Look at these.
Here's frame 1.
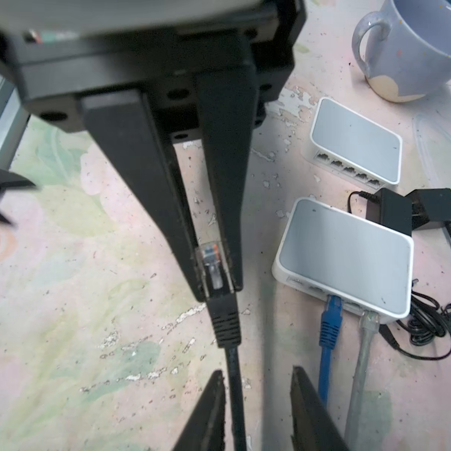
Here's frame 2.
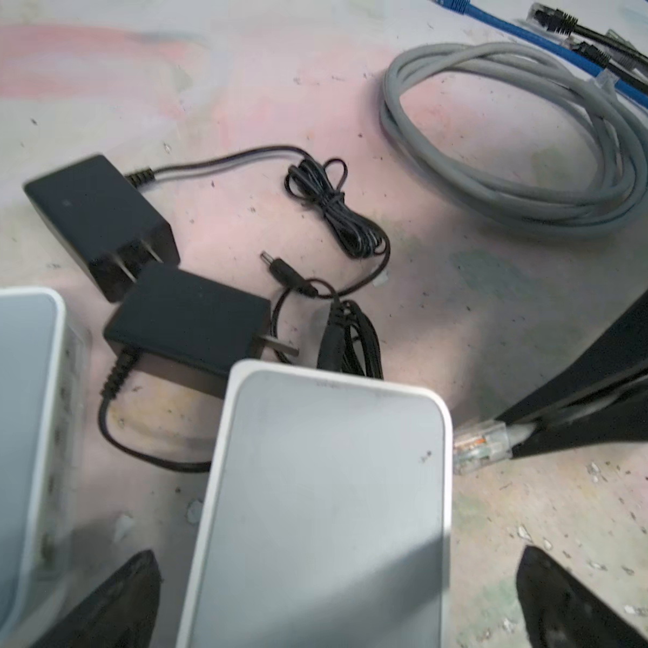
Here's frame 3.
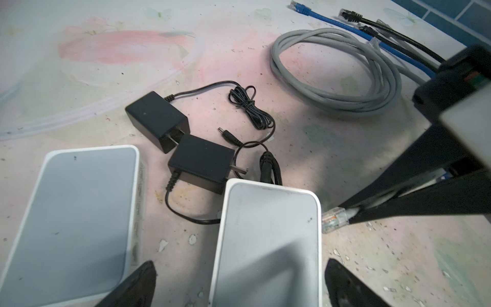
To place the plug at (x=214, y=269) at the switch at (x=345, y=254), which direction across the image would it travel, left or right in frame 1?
right
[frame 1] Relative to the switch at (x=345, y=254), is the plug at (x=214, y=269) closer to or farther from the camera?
closer
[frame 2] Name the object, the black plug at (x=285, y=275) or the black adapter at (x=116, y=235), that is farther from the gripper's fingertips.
black adapter
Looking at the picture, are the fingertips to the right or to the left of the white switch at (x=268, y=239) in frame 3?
left
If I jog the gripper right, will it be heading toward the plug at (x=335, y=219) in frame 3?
Yep.
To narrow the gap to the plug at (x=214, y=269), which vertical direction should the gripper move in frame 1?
up
